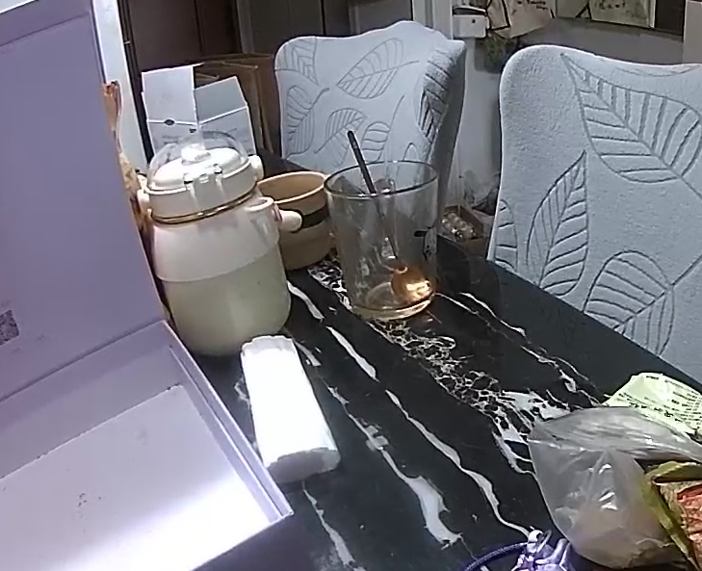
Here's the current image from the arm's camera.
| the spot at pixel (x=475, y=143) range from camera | 2183 millimeters |
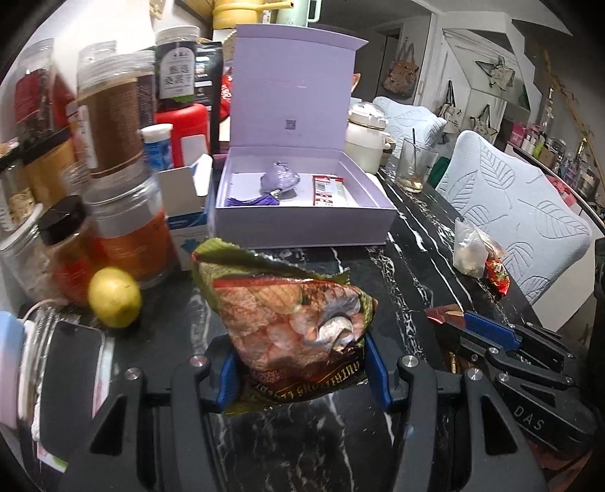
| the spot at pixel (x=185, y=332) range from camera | 183 millimeters |
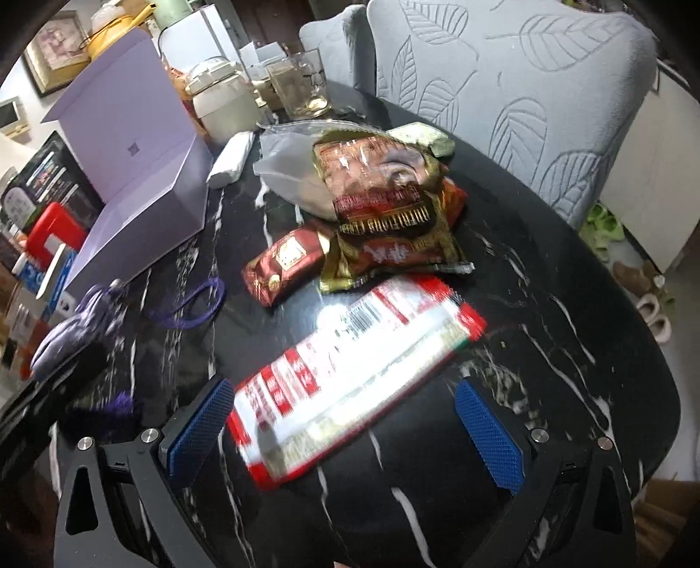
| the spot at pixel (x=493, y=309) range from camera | 129 millimeters |
